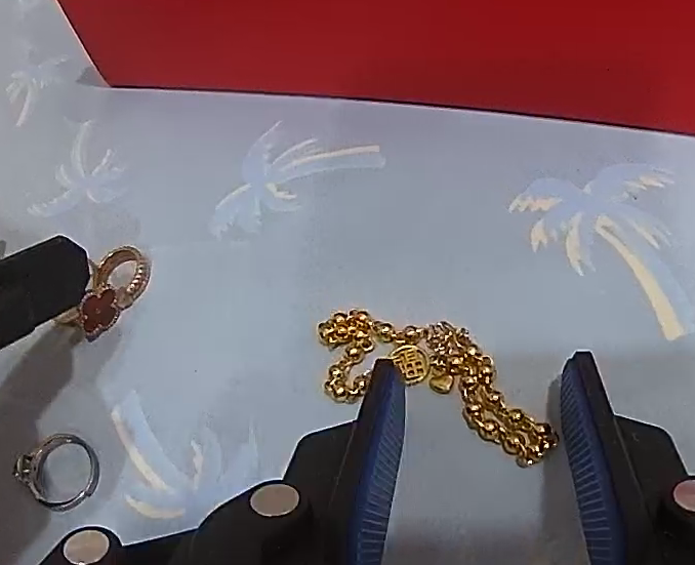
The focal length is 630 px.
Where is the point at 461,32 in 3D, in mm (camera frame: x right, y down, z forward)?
(28, -65, 153)

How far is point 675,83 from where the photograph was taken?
0.452 ft

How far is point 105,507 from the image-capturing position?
0.450 ft

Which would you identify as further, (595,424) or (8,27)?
(8,27)

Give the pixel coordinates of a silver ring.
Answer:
(60, 470)

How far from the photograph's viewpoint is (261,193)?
18.0 centimetres

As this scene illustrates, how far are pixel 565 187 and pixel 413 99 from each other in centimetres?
5.5

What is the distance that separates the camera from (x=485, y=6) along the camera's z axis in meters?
0.143

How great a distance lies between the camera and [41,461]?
0.149m

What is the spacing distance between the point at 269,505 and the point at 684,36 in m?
0.132

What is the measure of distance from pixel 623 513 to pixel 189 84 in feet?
0.658

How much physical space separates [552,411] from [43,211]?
17.9 centimetres

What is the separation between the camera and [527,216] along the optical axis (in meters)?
0.151

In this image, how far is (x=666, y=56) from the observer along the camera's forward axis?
133 millimetres

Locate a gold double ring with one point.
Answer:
(115, 293)

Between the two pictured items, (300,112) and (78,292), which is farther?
(300,112)

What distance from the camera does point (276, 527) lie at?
0.256 ft

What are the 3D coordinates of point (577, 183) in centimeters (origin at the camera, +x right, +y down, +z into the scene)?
(5.8, -2.5, 15.2)

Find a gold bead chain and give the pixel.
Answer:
(448, 370)

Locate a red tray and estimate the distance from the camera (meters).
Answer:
[438,37], 0.158 meters

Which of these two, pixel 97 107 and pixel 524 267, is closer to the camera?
pixel 524 267
